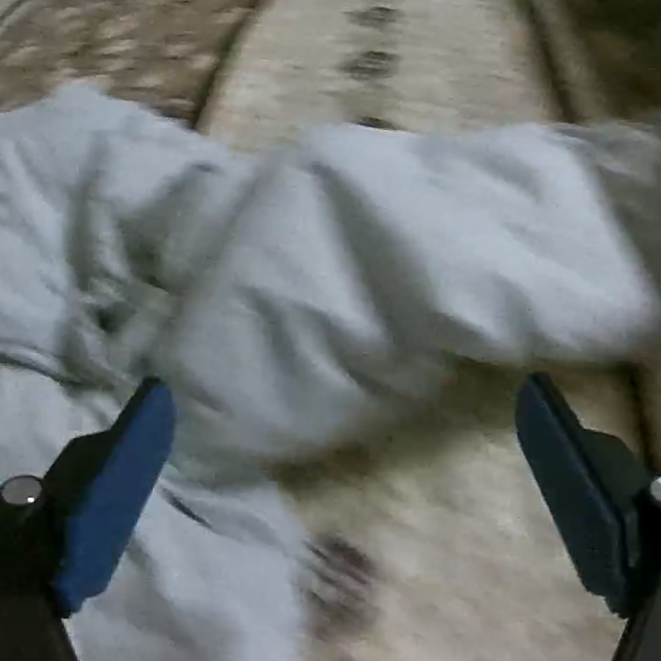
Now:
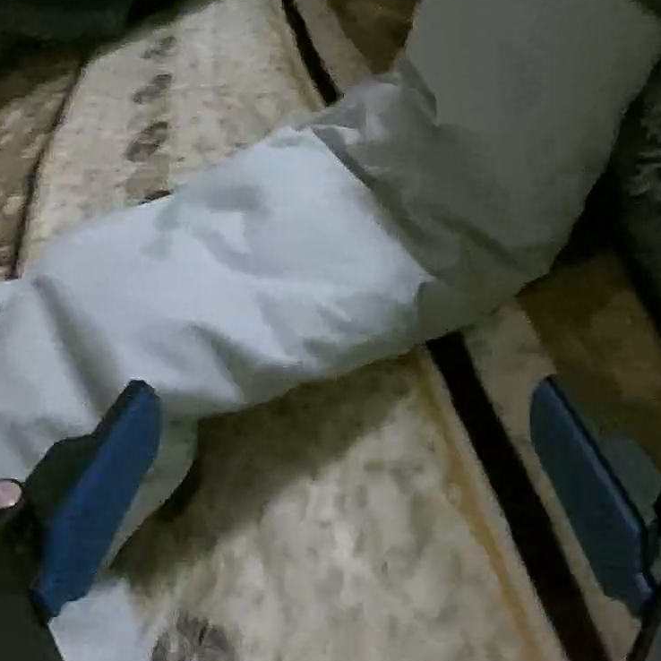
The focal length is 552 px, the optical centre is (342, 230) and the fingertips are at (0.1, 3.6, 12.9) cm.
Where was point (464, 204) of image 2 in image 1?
out of view
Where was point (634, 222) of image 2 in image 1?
out of view
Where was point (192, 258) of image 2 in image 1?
[475, 210]
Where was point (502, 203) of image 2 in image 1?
out of view
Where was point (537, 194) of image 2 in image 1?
out of view
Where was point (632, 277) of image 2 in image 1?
out of view
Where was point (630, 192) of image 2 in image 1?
out of view
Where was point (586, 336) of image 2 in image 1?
out of view
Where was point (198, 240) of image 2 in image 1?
[479, 196]
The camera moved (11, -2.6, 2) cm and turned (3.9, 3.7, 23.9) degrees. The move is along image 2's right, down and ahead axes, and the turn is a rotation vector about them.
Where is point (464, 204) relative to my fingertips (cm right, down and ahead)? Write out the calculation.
In image 1: out of view, so can't triangulate
Depth by eye ≈ 24.2 cm
Right of the camera = (x - centre x) × depth / focal length = (464 - 342) × 24.2 / 552 = 5.3 cm
Down from the camera = (y - centre y) × depth / focal length = (204 - 230) × 24.2 / 552 = -1.1 cm
Offset = (right, down, depth) - fingertips = (5.3, -1.1, 24.2) - (0.1, 3.6, 12.9) = (5.2, -4.7, 11.3) cm
Between the fingers? no
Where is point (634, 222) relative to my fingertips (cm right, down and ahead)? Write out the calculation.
In image 1: out of view, so can't triangulate
Depth by eye ≈ 21.1 cm
Right of the camera ≈ 12.4 cm
Down from the camera ≈ -0.3 cm
Offset = (right, down, depth) - fingertips = (12.4, -0.3, 21.1) - (0.1, 3.6, 12.9) = (12.3, -3.9, 8.2) cm
Between the fingers? no
